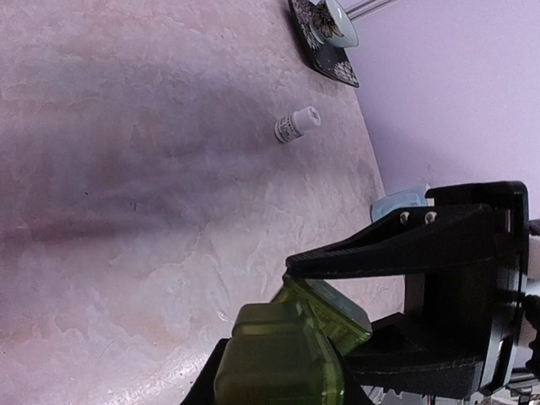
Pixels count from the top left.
From this vantage point, how far off is the surface at (312, 72)? A rough figure will do. Spell it out.
Four hundred eighty millimetres.
the camera and the surface at (506, 111) less than 200 millimetres apart?
No.
please estimate depth for the surface at (494, 49)
A rough figure will do. Spell it out.
Four hundred seventy-six millimetres.
The surface at (315, 106) vs the surface at (141, 292): how much deeper into the scene is the first? A rough figure will do. Spell it out.
Two hundred sixty-six millimetres.
Estimate, in the real 3D scene, the distance from the surface at (494, 49) to the surface at (118, 280). A rough figure will do. Spell it out.
Seven hundred eighty-three millimetres.
